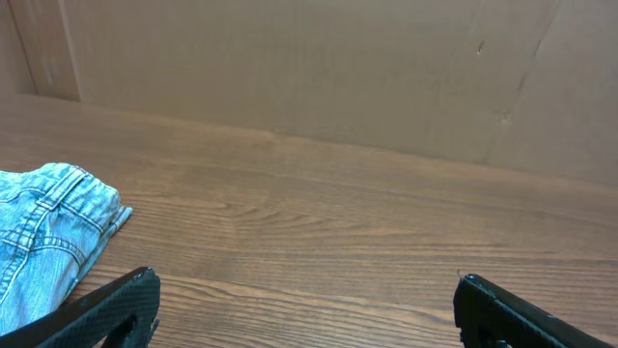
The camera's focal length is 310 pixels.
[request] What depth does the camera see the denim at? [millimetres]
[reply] The depth is 264 millimeters.
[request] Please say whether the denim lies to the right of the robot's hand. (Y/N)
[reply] N
